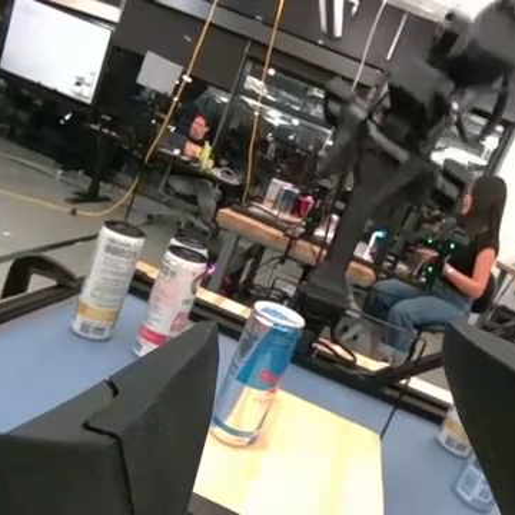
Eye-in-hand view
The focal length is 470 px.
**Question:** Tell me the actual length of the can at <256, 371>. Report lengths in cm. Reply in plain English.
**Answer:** Roughly 14.2 centimeters at its longest.

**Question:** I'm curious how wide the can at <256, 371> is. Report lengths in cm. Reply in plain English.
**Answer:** roughly 4.9 centimeters

